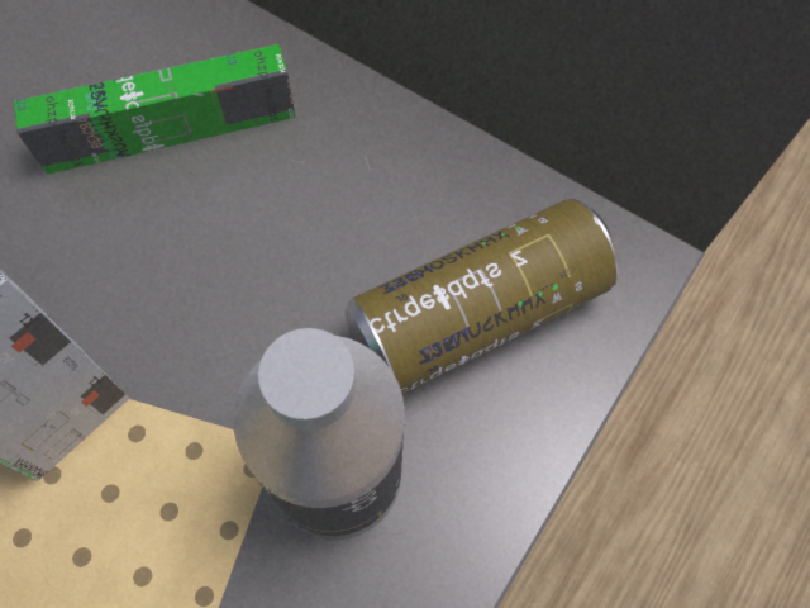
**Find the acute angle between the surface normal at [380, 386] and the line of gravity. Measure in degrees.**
59

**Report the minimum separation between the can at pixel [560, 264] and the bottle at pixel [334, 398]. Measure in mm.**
10

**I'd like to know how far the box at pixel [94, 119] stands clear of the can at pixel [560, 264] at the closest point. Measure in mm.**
137

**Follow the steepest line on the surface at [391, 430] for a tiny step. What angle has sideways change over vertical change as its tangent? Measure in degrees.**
31

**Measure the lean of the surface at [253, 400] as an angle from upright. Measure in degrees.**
31

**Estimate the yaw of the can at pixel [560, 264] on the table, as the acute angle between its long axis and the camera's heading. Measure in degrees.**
60

